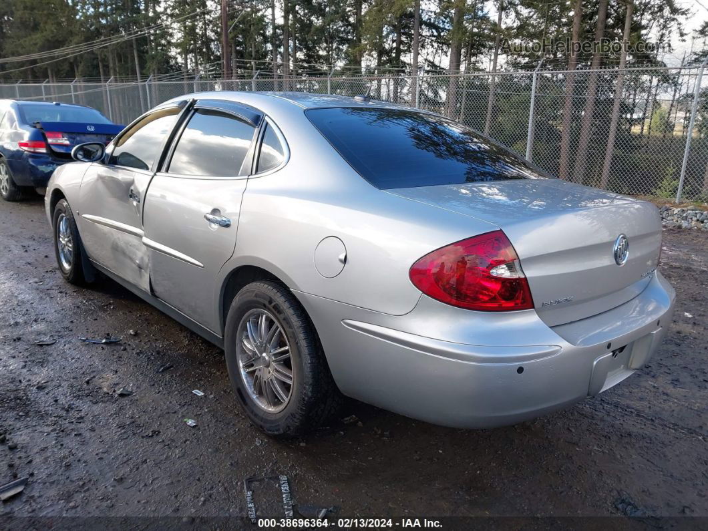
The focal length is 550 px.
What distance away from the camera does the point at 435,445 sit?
8.66 ft

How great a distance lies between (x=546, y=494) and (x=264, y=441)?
128cm

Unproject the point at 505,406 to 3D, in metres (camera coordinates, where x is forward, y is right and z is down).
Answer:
(1.96, 0.55, 0.51)

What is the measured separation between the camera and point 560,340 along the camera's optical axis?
2014mm

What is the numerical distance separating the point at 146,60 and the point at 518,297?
2181 inches

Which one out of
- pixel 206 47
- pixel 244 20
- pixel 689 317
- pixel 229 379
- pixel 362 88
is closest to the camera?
pixel 229 379

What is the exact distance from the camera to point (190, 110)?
339cm

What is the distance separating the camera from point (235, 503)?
2.18 metres

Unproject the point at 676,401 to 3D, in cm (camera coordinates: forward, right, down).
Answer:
(308, 182, 77)

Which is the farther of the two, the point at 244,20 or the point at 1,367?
the point at 244,20

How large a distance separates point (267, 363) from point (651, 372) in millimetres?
2436

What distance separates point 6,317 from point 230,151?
7.95 ft

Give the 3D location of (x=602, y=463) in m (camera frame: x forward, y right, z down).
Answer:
(2.53, 1.15, 0.92)

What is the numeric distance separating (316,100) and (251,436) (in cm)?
187

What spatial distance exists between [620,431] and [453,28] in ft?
74.6

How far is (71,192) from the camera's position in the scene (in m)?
4.39

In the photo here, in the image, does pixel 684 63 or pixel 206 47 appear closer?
pixel 684 63

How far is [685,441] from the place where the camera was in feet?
8.84

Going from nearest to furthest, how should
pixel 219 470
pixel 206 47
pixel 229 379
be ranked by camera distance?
pixel 219 470 → pixel 229 379 → pixel 206 47

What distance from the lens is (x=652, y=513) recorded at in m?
2.20

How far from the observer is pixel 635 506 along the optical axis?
2242mm

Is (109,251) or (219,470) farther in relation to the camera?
(109,251)

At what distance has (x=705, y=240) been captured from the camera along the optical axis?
24.4 ft
